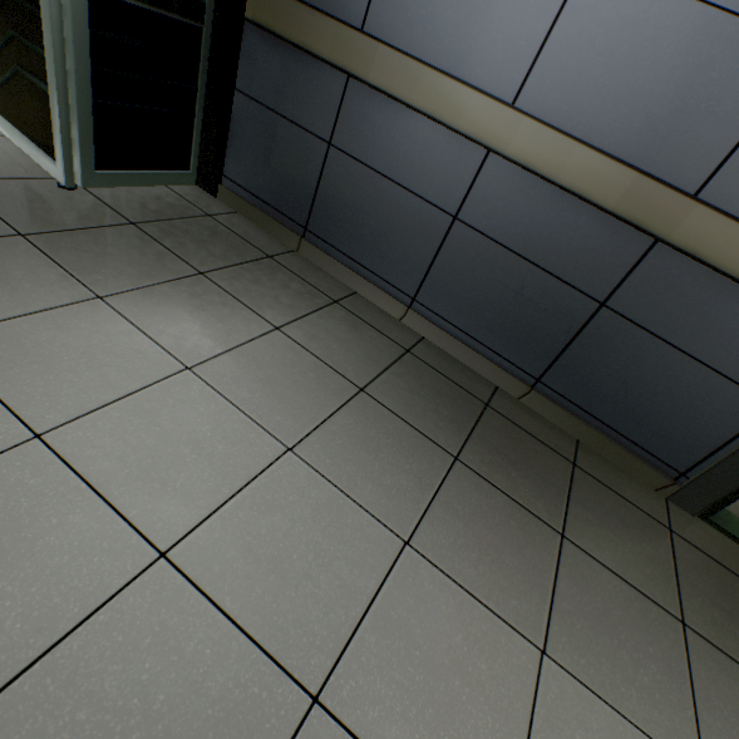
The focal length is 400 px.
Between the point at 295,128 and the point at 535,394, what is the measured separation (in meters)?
1.98

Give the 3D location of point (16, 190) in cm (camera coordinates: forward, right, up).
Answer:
(195, -169, 86)

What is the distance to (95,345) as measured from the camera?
1.42 metres

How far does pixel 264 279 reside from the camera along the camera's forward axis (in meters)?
2.18

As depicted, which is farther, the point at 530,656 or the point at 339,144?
the point at 339,144

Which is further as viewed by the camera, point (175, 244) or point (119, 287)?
point (175, 244)

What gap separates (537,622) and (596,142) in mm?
1818

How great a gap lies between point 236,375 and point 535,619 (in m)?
1.33

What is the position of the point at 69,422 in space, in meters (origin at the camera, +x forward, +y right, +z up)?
(1.17, -0.88, -0.16)

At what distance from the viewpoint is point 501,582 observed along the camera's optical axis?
1.30 metres

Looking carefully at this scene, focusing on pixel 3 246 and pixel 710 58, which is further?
pixel 3 246

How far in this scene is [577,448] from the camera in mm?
2082

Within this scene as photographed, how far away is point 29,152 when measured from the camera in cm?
219

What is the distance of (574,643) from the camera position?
124cm

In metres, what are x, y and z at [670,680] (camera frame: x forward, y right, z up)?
(1.26, 0.97, -1.00)

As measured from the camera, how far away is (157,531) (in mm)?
1037

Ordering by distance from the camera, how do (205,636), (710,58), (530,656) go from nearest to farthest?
1. (205,636)
2. (530,656)
3. (710,58)

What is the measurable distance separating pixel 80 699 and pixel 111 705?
0.06 metres

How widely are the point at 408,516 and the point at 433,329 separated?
48.2 inches

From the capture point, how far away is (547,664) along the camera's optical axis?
3.79 ft

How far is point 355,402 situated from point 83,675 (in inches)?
45.6

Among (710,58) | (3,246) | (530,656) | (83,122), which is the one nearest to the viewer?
(530,656)

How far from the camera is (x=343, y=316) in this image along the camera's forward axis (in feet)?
7.20
